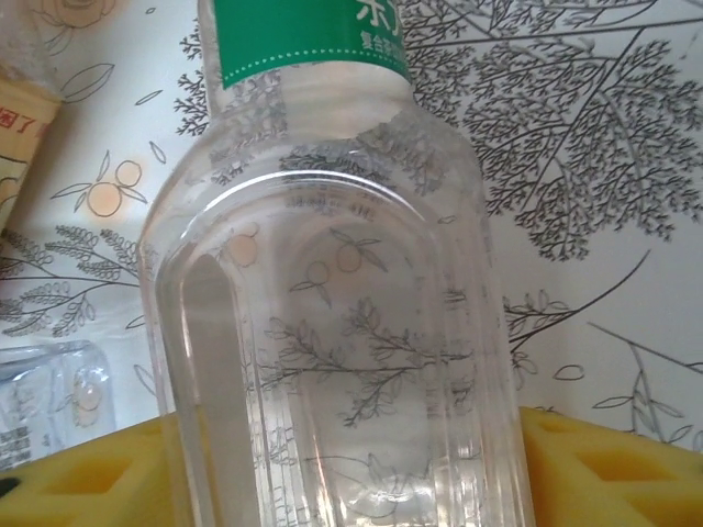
[INFO] closest to lens, the point at <101, 470> or the point at <352, 349>: point at <101, 470>
[INFO] distance from camera to the point at <594, 281> (cm): 10.6
[INFO] the point at <58, 331> z distance from camera (cm): 13.1
[INFO] the point at <412, 63> depth (from camera) (cm): 11.4
[INFO] the point at <115, 143> depth (from camera) (cm): 12.8
